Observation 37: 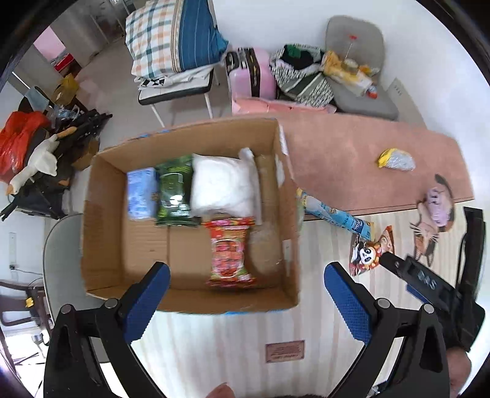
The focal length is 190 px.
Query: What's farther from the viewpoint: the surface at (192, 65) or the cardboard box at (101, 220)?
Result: The farther one is the surface at (192, 65).
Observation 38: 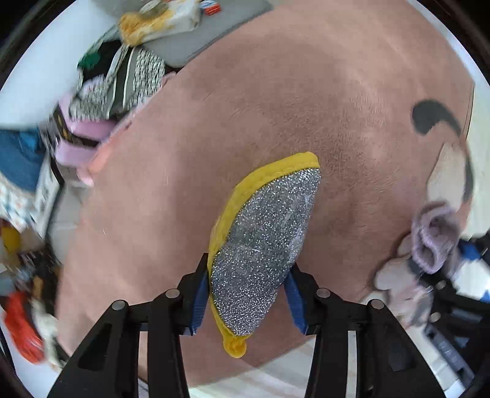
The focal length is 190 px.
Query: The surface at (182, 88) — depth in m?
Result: Roughly 0.112 m.
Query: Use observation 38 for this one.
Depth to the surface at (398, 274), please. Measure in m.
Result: Roughly 0.110 m from the viewpoint.
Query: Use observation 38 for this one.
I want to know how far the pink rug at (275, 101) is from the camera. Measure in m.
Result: That's 0.108 m.
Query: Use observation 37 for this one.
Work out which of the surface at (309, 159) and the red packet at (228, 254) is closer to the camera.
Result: Pretty sure it's the red packet at (228, 254).
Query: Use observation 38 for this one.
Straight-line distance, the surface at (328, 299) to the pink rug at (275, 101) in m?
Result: I'd say 0.118 m.
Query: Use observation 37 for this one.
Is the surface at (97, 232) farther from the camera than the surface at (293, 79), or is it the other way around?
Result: The surface at (293, 79), I'd say.
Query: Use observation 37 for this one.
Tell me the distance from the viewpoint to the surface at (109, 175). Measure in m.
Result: It's about 0.300 m away.
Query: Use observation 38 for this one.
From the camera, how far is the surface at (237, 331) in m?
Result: The camera is 0.100 m from the surface at (237, 331).
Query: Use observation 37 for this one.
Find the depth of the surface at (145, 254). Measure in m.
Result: 0.318 m or so.
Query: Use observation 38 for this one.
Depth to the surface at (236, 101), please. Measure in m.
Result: I'd estimate 0.111 m.
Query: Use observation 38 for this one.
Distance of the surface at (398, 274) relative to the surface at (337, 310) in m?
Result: 0.102 m
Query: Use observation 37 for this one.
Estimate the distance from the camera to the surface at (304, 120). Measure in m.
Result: Close to 0.368 m.
